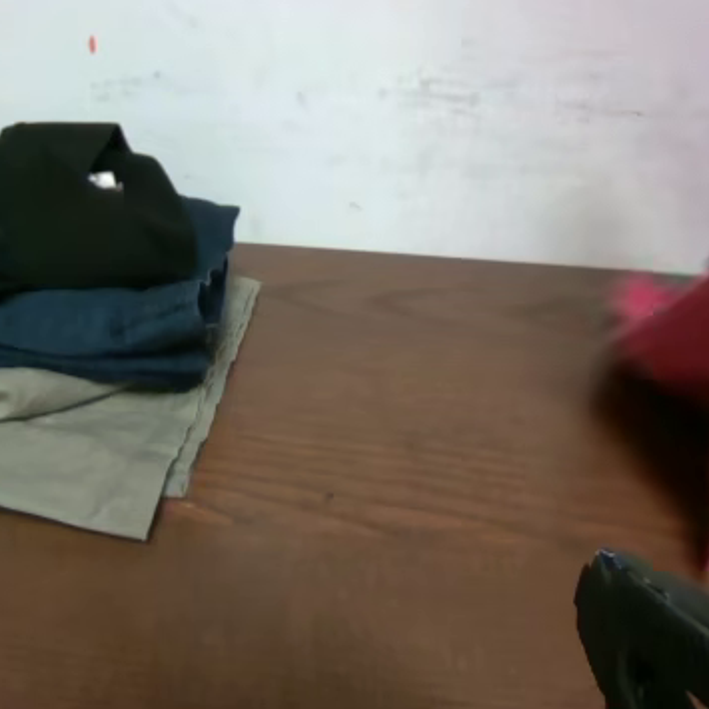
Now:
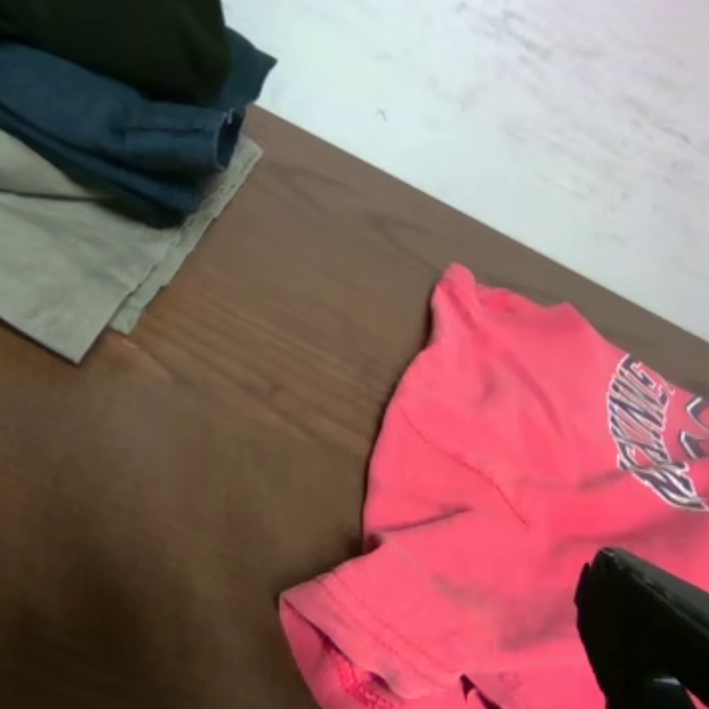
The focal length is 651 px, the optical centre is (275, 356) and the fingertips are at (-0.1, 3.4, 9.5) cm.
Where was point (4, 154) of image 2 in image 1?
[35, 385]
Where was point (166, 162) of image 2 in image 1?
[164, 341]
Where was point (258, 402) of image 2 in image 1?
[317, 514]
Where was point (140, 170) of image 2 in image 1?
[148, 354]
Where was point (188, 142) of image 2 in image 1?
[175, 318]
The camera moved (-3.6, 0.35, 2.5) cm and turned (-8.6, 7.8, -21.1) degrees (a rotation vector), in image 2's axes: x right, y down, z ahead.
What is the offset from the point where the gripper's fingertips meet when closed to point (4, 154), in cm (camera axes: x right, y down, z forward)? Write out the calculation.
Match in image 1: (35, 385)
Lens distortion: small
With the camera's turn undone = (35, 385) rotated by (8.6, -7.8, 21.1) degrees = (-50, 175)
Parallax in x = -50 - 4 = -54 px
Pixels from centre = -50 - 275 = -325 px
Depth = (focal length × move right - pixels from centre × move ahead) / parallax = (651 × (-3.6) - (-325) × 2.5) / (-54) = (-2343.6 - (-812.5)) / (-54) = -1531.1 / (-54) = 28.4 cm
Right of the camera = (x - centre x) × depth / focal length = (4 - 275) × 28.4 / 651 = -11.8 cm
Down from the camera = (y - centre y) × depth / focal length = (154 - 356) × 28.4 / 651 = -8.8 cm
From the fingertips = (right, down, depth) - fingertips = (-11.8, -8.8, 28.4) - (-0.1, 3.4, 9.5) = (-11.7, -12.2, 18.9) cm
Between the fingers? no
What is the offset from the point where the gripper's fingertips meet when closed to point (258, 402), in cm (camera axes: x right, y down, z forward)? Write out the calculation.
Match in image 1: (317, 514)
Lens distortion: small
With the camera's turn undone = (317, 514) rotated by (8.6, -7.8, 21.1) degrees = (189, 404)
Parallax in x = 189 - 258 = -69 px
Pixels from centre = 189 - 275 = -86 px
Depth = (focal length × move right - pixels from centre × move ahead) / parallax = (651 × (-3.6) - (-86) × 2.5) / (-69) = (-2343.6 - (-215)) / (-69) = -2128.6 / (-69) = 30.8 cm
Right of the camera = (x - centre x) × depth / focal length = (258 - 275) × 30.8 / 651 = -0.8 cm
Down from the camera = (y - centre y) × depth / focal length = (402 - 356) × 30.8 / 651 = 2.2 cm
From the fingertips = (right, down, depth) - fingertips = (-0.8, 2.2, 30.8) - (-0.1, 3.4, 9.5) = (-0.7, -1.2, 21.3) cm
Between the fingers? no
